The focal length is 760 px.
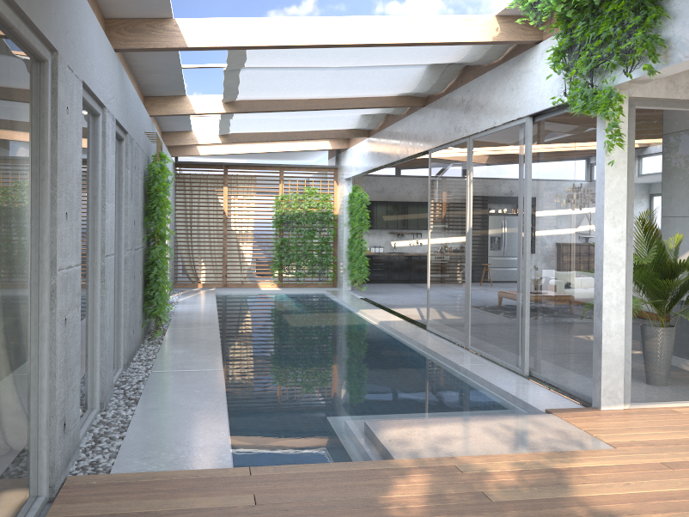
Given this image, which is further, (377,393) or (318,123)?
(318,123)

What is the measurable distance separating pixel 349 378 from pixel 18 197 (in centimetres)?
498

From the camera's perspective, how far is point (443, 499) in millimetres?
4286

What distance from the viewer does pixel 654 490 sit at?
14.6 ft

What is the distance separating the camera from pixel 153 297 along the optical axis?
390 inches

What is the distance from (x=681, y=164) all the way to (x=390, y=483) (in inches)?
155

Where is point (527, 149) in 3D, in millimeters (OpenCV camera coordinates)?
(1919, -1145, 7893)

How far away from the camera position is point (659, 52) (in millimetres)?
5397

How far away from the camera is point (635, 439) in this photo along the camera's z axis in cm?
553

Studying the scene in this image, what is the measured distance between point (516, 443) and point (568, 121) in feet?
10.8

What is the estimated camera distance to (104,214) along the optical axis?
625 cm

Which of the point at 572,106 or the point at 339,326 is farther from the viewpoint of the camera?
the point at 339,326

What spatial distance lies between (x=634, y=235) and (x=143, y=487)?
4.42 m

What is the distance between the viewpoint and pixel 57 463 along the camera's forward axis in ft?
14.4

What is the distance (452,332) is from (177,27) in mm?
5533

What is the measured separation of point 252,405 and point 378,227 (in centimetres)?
1463

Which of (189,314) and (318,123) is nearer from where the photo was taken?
(189,314)

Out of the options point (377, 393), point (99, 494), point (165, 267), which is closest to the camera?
point (99, 494)

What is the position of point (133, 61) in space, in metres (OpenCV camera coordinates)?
(-2.39, -2.23, 8.63)

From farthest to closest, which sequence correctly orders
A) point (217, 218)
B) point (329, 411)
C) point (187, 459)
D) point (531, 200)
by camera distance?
point (217, 218), point (531, 200), point (329, 411), point (187, 459)

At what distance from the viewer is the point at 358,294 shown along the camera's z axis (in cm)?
1760

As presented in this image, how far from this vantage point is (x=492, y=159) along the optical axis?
8.90 meters

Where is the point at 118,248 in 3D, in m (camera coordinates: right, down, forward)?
(-2.30, -0.10, 7.80)
